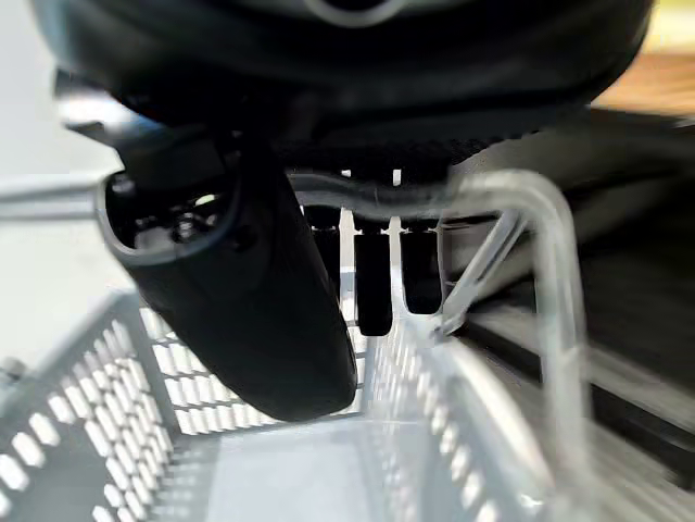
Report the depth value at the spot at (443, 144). That's 68 millimetres.
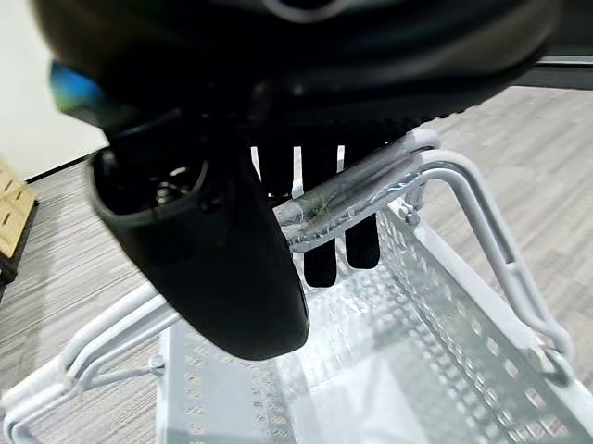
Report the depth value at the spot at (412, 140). That's 107 millimetres.
